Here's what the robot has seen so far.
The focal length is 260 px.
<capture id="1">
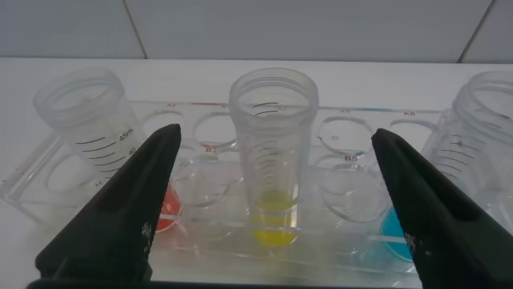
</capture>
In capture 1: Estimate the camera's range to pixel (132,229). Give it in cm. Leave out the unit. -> 7.7
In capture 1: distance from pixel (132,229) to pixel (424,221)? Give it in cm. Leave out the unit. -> 9.1
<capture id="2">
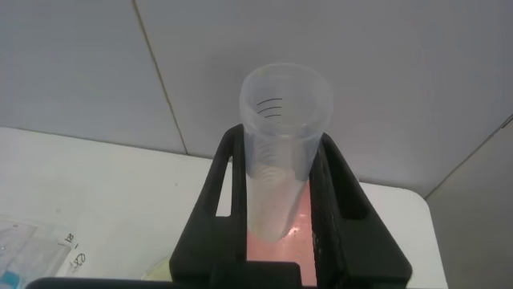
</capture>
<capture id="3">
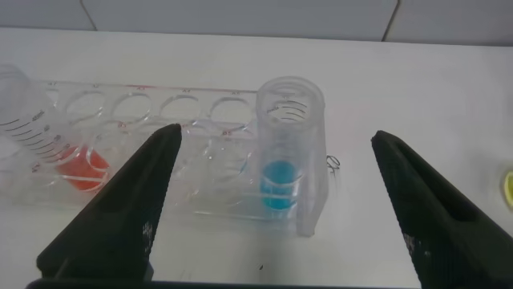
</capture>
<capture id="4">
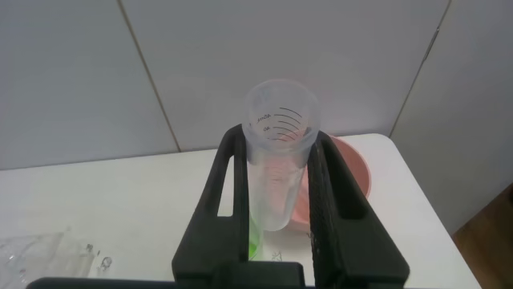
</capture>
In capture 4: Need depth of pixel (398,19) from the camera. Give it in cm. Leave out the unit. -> 33.4
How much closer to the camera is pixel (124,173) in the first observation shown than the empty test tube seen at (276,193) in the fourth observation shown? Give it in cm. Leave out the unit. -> 4.4
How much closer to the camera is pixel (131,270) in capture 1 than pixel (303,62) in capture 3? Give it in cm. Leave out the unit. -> 24.5
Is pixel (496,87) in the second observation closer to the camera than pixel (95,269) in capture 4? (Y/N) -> Y.
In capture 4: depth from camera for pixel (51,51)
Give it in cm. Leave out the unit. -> 32.7
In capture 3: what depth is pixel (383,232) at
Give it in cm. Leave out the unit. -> 20.1
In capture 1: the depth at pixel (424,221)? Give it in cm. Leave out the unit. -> 8.3
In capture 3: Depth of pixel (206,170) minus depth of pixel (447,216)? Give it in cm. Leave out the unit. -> 14.6
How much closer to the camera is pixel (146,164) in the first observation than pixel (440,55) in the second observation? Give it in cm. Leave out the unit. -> 14.6
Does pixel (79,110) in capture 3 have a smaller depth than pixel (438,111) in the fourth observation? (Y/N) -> Y.
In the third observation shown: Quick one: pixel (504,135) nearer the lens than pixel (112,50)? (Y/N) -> Y.
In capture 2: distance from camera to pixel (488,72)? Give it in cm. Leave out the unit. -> 24.3
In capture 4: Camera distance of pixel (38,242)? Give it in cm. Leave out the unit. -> 37.1
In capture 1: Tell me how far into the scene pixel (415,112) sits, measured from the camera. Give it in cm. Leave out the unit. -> 25.5
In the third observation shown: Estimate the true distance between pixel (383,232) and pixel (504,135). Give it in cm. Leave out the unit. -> 16.9
